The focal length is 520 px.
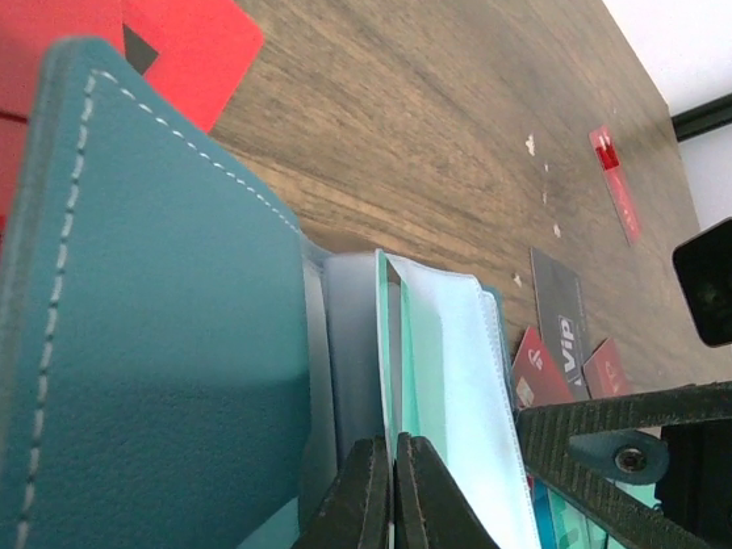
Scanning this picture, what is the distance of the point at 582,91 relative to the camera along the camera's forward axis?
14.26 inches

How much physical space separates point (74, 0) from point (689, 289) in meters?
0.213

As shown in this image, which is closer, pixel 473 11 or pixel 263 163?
pixel 263 163

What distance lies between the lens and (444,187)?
0.182 meters

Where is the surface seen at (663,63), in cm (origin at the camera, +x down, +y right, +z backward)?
(-26.2, 36.8, -61.9)

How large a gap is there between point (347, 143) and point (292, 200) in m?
0.031

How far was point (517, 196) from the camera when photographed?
227 mm

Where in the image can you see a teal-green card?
(384, 343)

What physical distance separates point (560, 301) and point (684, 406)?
0.093 metres

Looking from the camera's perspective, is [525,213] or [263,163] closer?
[263,163]

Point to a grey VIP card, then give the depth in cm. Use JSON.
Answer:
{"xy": [561, 309], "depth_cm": 23.2}

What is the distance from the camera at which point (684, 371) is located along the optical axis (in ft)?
1.255

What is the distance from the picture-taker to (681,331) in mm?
409

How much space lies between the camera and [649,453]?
157 millimetres

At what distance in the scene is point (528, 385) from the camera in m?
0.189

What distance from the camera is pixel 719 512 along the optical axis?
141mm

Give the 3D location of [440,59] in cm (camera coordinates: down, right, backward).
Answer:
(-8.6, 3.0, -20.4)

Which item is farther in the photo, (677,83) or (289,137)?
(677,83)

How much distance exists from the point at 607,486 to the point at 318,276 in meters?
0.105
